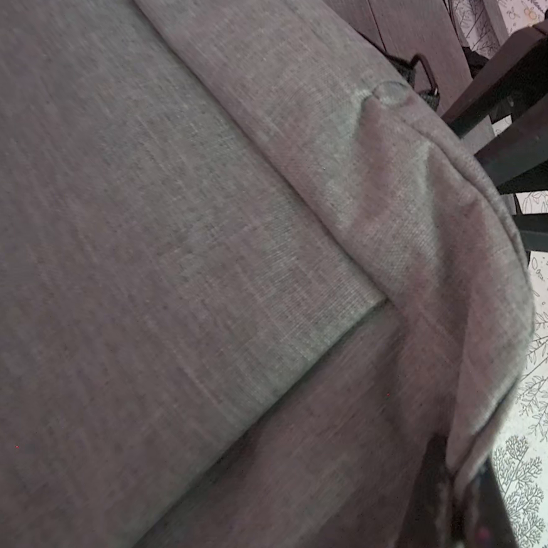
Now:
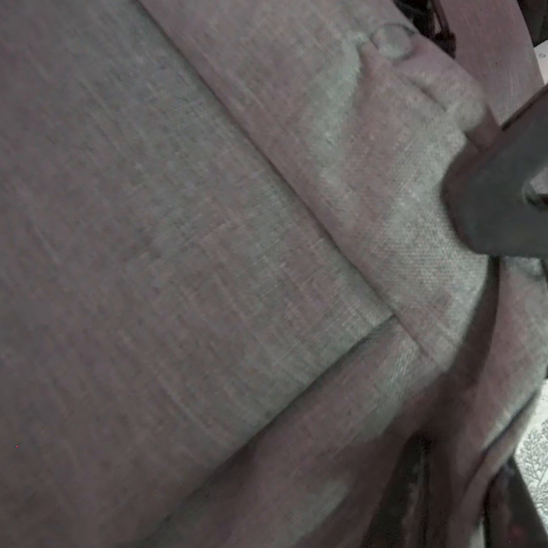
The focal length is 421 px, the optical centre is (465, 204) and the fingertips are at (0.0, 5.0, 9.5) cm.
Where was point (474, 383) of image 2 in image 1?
[457, 371]
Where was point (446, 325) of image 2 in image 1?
[425, 307]
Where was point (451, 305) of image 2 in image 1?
[428, 289]
